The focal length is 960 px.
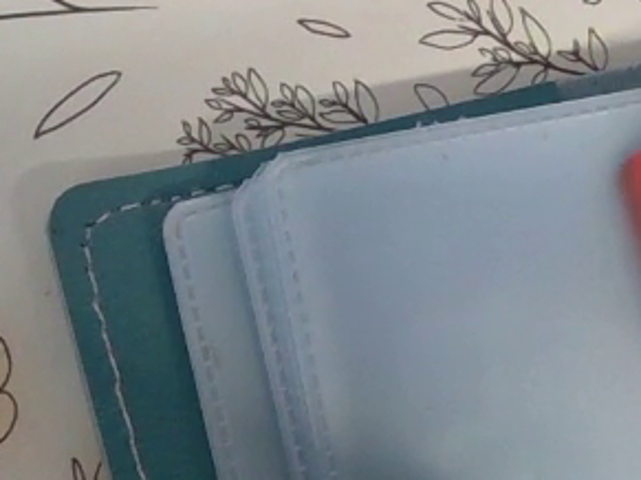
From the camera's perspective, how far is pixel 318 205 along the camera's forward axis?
0.323 feet

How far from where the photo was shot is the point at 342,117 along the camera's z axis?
0.109 m

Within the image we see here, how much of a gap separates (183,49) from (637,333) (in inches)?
2.32

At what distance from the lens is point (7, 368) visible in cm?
10.3

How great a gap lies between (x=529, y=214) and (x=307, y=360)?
0.028m

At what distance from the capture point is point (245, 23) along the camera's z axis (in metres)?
0.109

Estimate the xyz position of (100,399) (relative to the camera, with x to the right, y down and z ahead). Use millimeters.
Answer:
(-22, 16, 101)

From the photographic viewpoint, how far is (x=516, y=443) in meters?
0.100

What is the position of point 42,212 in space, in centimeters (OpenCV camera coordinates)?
(-2.9, -0.3, 10.5)

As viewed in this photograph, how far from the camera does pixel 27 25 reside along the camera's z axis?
10.6 centimetres

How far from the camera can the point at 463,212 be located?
0.100m

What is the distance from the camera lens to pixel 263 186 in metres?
0.098

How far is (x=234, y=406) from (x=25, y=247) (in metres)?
0.028

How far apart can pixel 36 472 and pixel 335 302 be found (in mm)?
36

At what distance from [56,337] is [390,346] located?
0.115 ft

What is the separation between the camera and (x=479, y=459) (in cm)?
9.9

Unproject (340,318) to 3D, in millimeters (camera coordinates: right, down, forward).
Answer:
(2, 8, 99)

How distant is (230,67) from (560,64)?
0.039 metres
